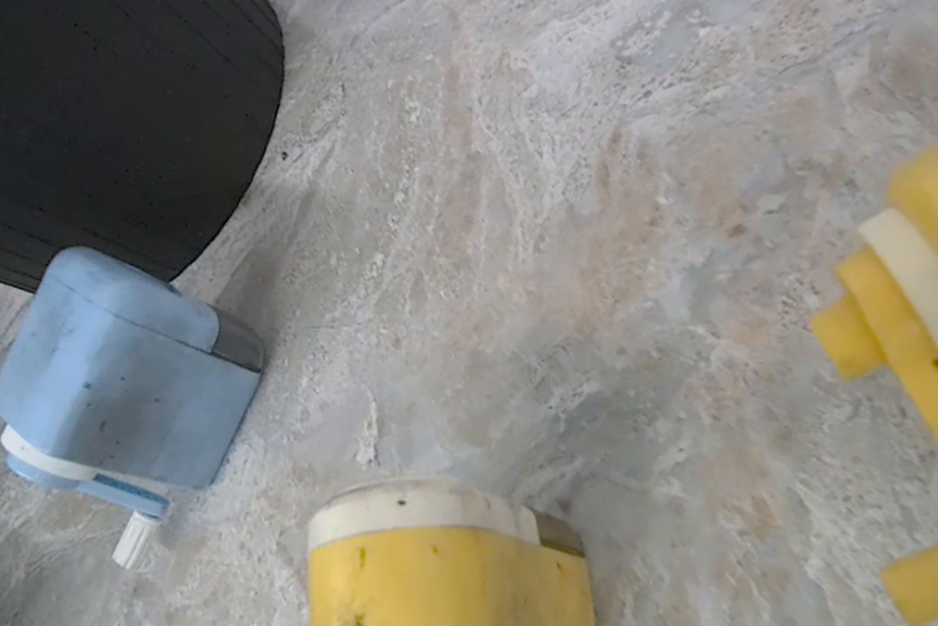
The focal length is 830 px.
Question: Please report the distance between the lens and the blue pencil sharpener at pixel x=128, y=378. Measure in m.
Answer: Approximately 0.288 m.

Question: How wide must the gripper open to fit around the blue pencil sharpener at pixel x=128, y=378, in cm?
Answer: Approximately 8.5 cm.

